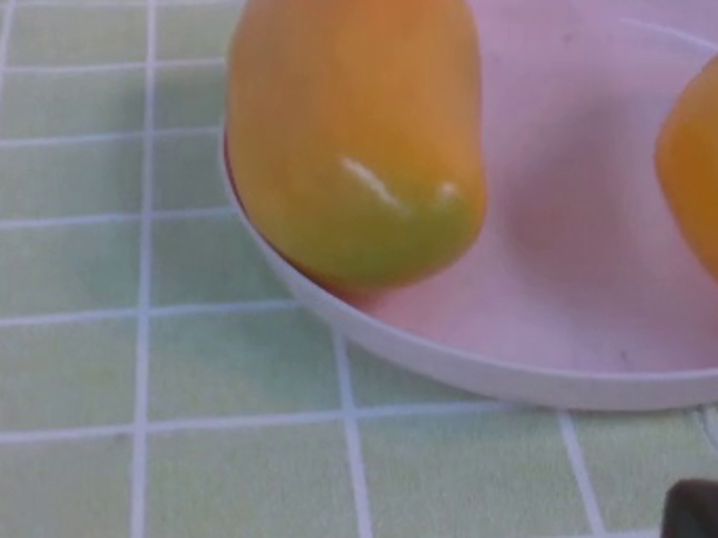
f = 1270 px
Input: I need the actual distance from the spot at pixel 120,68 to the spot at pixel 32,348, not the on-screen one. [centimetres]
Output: 13.1
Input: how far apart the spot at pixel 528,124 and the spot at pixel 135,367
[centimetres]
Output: 14.4
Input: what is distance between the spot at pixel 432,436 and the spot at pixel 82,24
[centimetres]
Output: 21.7
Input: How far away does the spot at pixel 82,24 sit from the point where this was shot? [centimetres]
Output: 43.0
